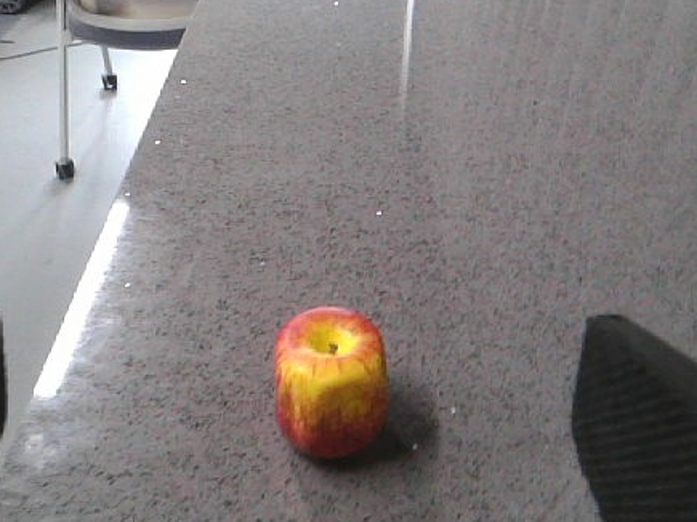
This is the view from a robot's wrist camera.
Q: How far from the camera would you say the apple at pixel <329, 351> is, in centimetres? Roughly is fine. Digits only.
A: 43
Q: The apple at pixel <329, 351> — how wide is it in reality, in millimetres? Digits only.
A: 59
